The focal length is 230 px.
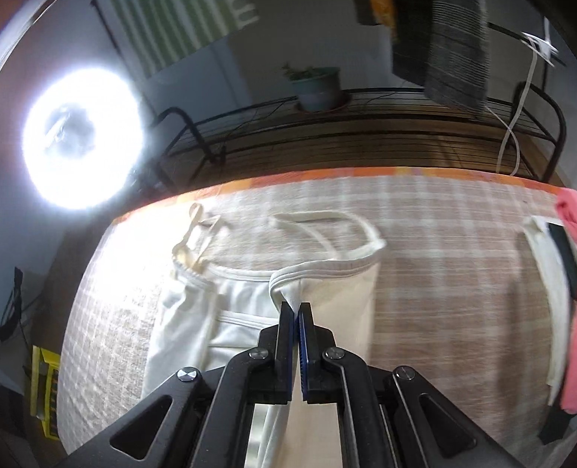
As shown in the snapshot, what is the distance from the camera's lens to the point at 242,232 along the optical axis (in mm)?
271

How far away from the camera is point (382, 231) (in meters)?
0.21

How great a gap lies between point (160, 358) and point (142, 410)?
18.6 centimetres

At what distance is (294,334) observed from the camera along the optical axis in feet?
0.31

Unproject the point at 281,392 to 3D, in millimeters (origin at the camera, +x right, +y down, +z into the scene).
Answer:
(-2, 51, 62)

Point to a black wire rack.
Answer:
[363,138]

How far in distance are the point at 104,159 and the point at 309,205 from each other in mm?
397

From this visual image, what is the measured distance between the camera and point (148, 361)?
0.611ft

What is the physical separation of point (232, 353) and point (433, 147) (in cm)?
89.7

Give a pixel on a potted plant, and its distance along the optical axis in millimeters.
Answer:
(315,86), 539 millimeters

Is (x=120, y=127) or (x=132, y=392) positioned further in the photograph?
(x=120, y=127)

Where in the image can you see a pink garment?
[576, 355]

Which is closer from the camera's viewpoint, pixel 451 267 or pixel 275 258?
pixel 451 267

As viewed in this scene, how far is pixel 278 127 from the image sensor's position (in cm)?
65.2

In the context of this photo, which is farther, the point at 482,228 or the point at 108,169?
the point at 108,169

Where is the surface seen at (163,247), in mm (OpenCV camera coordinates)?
(-186, 18, 307)

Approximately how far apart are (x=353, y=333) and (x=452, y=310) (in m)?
0.09

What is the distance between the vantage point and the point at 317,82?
529 mm

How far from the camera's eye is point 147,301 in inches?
10.03

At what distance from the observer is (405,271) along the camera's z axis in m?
0.18

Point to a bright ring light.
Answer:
(80,138)
